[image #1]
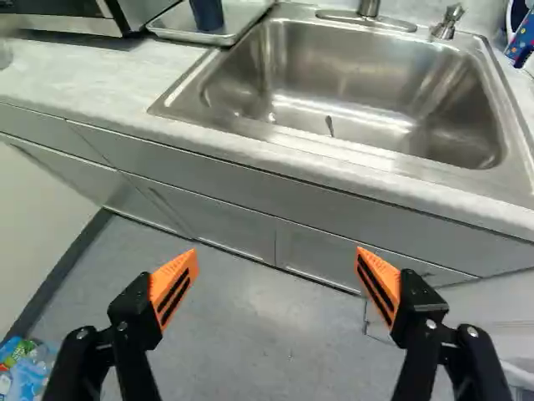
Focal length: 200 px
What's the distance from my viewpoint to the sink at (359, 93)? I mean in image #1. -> ~0.595 metres
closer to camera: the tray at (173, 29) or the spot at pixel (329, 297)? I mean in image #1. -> the tray at (173, 29)
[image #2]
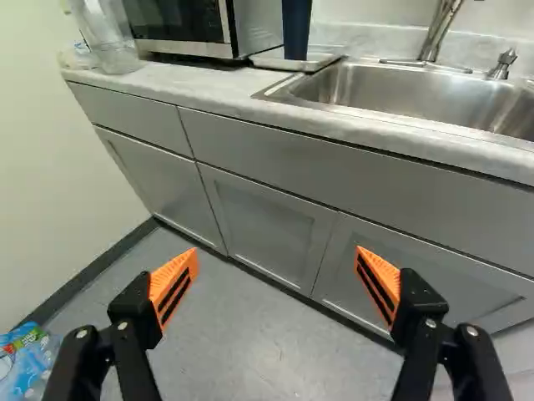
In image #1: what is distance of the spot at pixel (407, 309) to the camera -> ~0.110 metres
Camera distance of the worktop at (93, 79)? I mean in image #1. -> ~0.395 metres
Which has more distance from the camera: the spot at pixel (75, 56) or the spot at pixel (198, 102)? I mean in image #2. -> the spot at pixel (75, 56)
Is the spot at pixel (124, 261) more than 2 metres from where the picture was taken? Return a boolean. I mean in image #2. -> false
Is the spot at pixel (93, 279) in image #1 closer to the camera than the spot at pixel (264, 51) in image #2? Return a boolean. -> false
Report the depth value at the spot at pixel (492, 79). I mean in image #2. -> ~0.519 metres
